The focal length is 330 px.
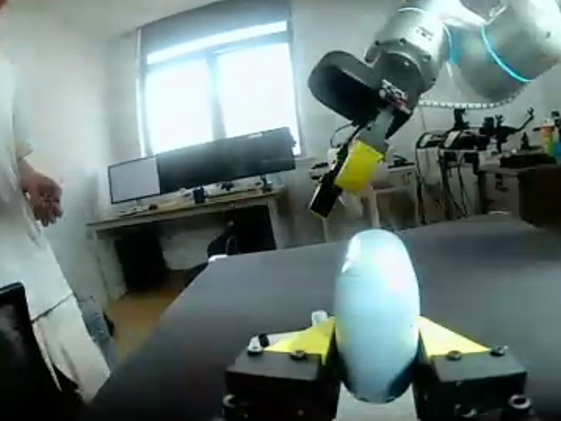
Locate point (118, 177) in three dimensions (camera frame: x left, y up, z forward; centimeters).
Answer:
(147.2, 26.4, 268.3)

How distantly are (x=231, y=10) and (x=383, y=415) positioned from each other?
3190mm

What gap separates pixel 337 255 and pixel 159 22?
320.7 centimetres

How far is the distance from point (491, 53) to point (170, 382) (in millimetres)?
531

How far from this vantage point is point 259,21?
262.8cm

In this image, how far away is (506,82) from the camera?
1.038 feet

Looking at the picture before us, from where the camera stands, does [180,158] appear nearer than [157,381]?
No

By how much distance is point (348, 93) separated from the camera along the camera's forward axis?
32.0cm

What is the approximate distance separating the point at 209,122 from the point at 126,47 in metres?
1.279

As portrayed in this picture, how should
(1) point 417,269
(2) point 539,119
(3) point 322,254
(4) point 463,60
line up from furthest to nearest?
(2) point 539,119 > (3) point 322,254 > (1) point 417,269 > (4) point 463,60

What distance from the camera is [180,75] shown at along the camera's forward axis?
2.886 metres

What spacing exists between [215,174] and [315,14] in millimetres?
1644

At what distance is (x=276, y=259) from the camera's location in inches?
26.59

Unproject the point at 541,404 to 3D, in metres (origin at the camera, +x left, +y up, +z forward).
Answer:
(-0.174, -0.150, 0.152)

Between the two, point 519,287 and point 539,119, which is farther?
point 539,119

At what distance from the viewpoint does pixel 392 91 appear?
0.260m

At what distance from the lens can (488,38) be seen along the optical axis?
0.995 ft

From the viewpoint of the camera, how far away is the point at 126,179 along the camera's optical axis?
2673 millimetres

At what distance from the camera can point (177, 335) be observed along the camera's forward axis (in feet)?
1.361

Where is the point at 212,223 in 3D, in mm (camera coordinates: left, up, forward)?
(589, -107, 2787)

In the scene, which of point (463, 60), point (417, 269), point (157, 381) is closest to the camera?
point (157, 381)

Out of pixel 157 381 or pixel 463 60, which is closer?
pixel 157 381

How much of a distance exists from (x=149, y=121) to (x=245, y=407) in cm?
331.8
